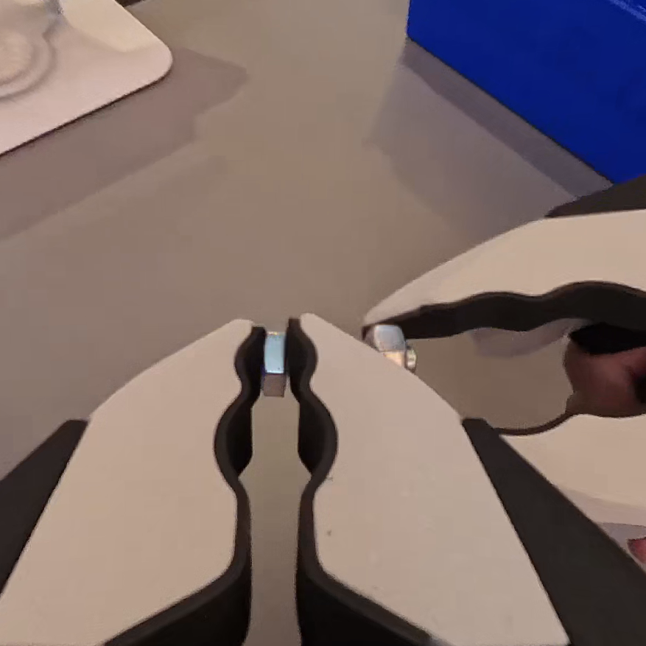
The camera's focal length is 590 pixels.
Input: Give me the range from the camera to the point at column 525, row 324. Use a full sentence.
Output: The point at column 525, row 324 has a depth from the camera of 160 mm.
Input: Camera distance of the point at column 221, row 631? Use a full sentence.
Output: The z-distance from the camera to the point at column 221, row 631 is 67 mm.
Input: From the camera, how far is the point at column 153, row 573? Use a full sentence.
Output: From the look of it, the point at column 153, row 573 is 67 mm from the camera.
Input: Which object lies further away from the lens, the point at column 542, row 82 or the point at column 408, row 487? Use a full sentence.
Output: Of the point at column 542, row 82 and the point at column 408, row 487, the more distant from the viewpoint is the point at column 542, row 82.
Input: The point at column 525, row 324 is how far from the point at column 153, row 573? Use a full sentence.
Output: Measured in 3D, the distance from the point at column 153, row 573 to the point at column 525, row 324 is 122 mm.
